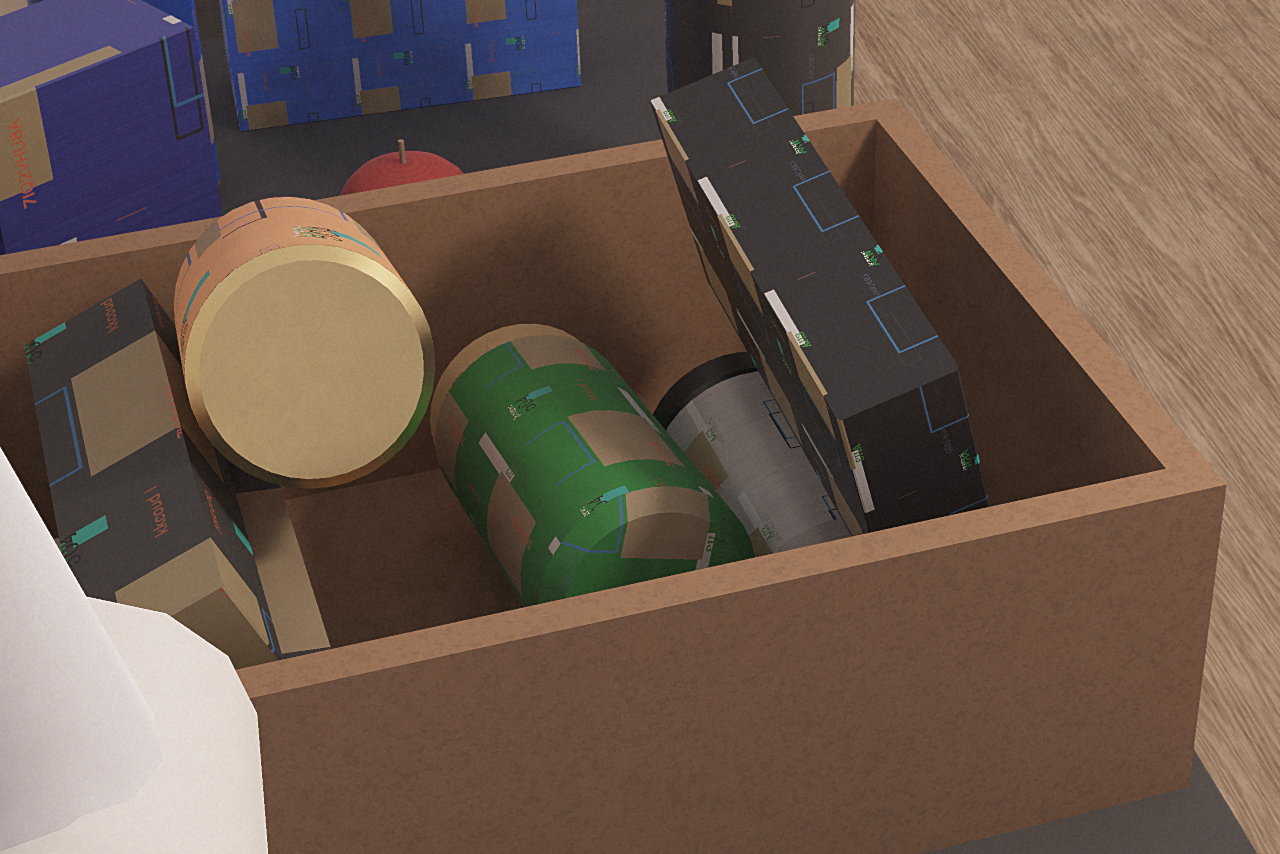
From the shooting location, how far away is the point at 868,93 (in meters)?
2.822

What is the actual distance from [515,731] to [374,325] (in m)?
0.129

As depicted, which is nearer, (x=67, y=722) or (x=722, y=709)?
(x=67, y=722)

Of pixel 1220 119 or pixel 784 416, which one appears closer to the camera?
pixel 784 416

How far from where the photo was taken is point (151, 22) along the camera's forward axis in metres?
0.913

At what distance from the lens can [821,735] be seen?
0.730 m

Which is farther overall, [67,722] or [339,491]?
[339,491]

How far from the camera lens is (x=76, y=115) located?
89.0cm

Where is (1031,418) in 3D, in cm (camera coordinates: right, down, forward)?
(13.0, -0.3, 82.4)

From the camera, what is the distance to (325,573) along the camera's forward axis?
2.929 ft

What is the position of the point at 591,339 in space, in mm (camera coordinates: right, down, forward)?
(-18, -33, 931)

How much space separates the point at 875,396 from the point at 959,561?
0.174ft

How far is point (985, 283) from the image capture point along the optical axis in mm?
841

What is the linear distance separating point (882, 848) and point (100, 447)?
271 mm

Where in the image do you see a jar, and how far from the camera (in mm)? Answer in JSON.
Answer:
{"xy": [571, 470], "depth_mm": 780}

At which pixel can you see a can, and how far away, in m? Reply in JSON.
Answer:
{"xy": [300, 344], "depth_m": 0.727}

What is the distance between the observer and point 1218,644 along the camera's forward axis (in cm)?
201.0

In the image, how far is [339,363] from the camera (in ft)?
2.398

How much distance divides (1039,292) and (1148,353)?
5.220 ft
